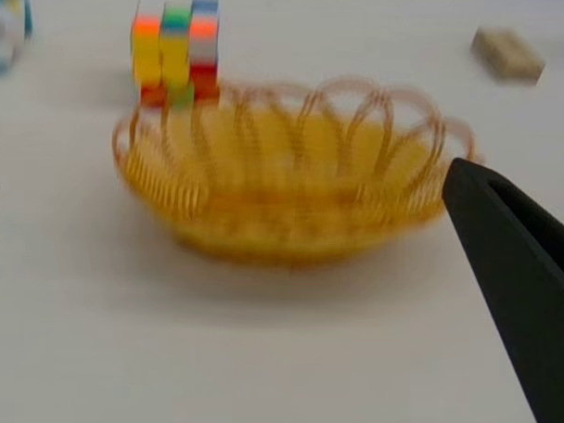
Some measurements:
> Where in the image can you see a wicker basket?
(293, 184)
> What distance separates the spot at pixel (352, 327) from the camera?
30 centimeters or so.
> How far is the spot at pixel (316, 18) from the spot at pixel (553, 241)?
Just about 49 centimeters.
